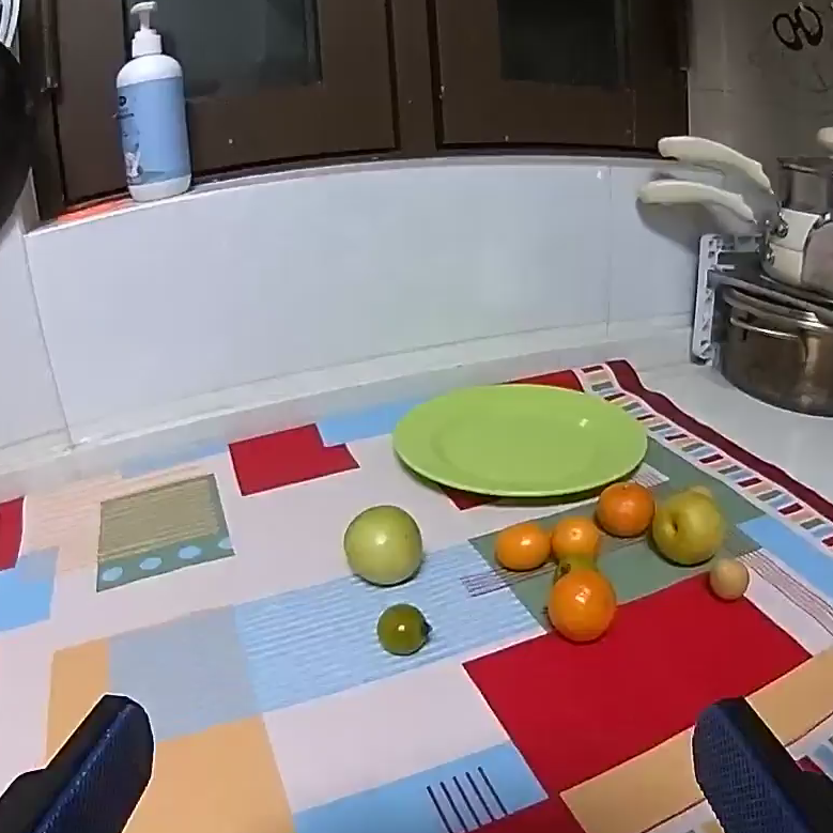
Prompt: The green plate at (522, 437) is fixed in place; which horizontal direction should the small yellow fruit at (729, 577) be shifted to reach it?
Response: left

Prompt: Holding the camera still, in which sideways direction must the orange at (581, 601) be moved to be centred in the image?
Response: left

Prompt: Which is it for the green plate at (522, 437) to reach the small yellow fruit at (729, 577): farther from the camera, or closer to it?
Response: closer

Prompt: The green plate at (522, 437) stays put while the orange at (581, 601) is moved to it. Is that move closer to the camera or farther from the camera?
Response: farther

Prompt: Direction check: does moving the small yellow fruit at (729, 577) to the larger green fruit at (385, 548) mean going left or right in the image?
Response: left

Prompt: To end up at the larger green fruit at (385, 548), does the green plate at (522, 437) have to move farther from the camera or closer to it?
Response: closer

